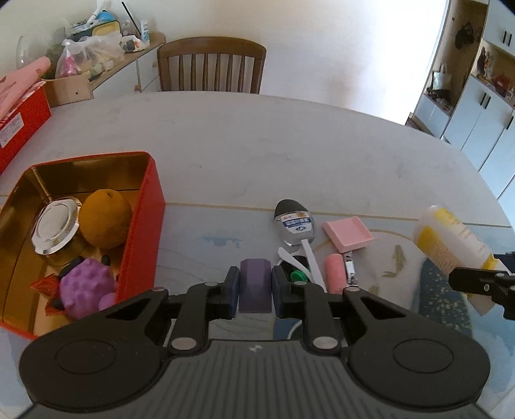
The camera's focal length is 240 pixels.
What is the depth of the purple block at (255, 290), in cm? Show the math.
Physical size: about 3.0 cm
Endpoints: (255, 258), (255, 313)
Size in the image = 313 - 258 = 55 px
Depth = focal length * physical size / size in the image = 240 * 3.0 / 55 = 13.1 cm
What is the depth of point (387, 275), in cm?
21.8
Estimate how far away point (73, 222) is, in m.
0.19
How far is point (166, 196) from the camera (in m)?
0.26
